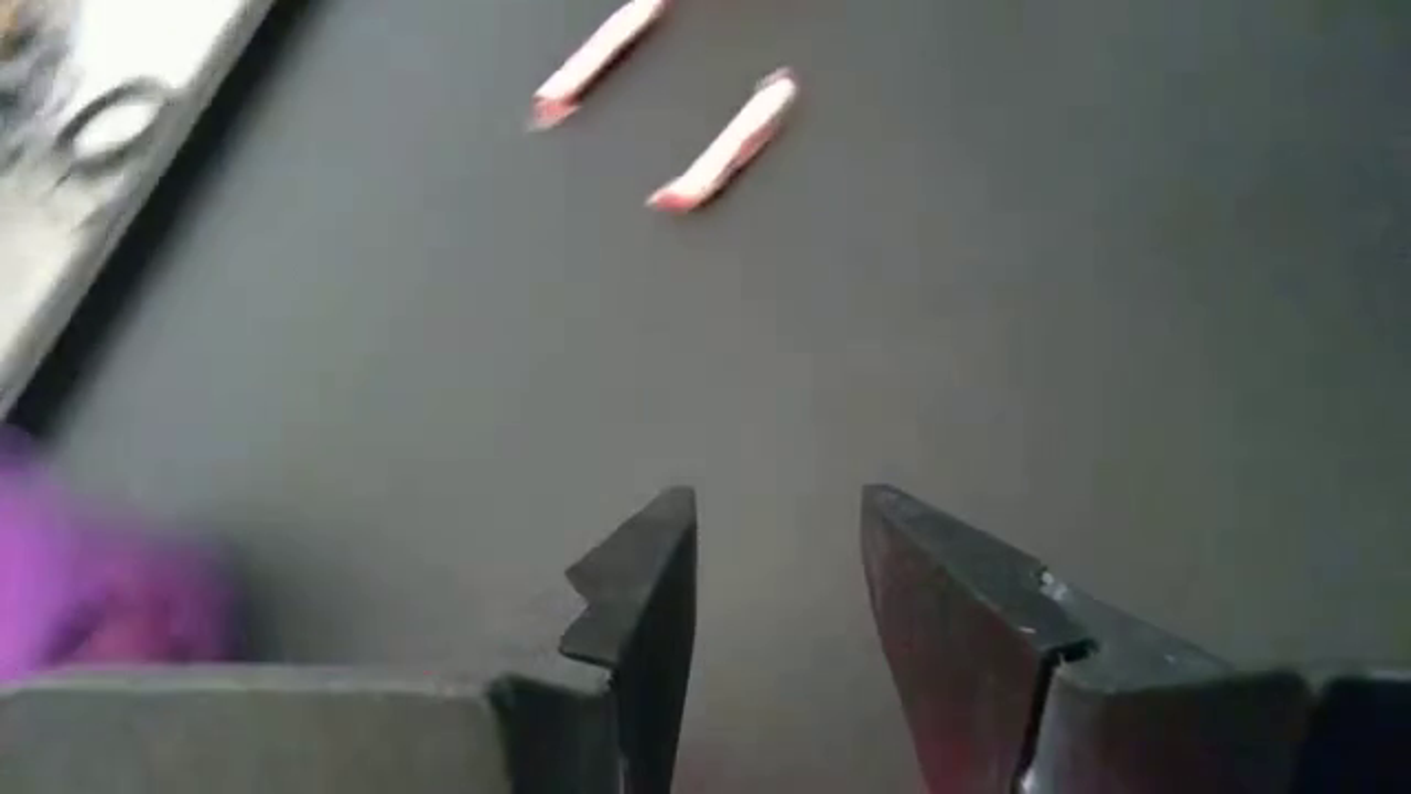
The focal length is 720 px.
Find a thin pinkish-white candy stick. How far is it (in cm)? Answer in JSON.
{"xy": [752, 129], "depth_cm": 31.7}
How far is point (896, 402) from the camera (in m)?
0.271
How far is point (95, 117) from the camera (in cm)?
171.4
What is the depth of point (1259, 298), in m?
0.259
